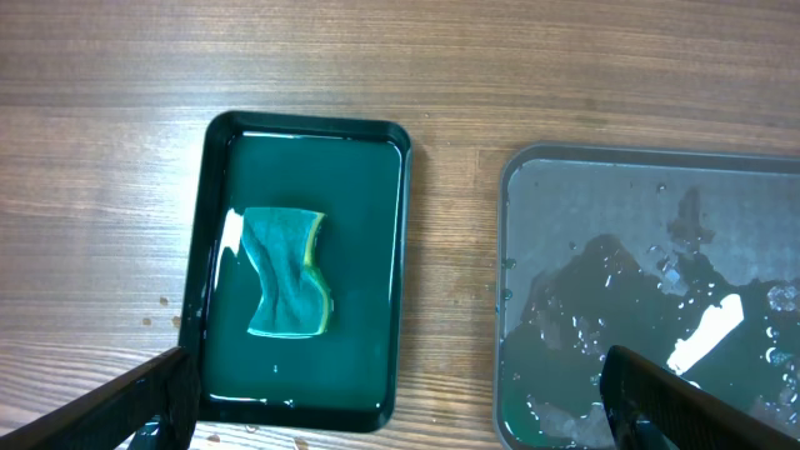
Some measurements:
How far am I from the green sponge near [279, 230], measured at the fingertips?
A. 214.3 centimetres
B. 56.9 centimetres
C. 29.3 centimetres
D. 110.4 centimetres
C
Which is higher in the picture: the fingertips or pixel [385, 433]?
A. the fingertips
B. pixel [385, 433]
A
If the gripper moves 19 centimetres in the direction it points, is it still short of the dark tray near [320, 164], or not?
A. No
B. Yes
B
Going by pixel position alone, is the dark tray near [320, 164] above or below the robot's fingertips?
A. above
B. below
A
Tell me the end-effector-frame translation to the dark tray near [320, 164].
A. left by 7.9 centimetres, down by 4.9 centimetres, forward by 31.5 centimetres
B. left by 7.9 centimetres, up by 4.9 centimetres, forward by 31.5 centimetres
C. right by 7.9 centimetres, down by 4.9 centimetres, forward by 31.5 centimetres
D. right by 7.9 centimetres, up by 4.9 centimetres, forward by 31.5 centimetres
A
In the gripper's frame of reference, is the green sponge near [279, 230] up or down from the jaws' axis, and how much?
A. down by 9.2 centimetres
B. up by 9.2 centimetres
A
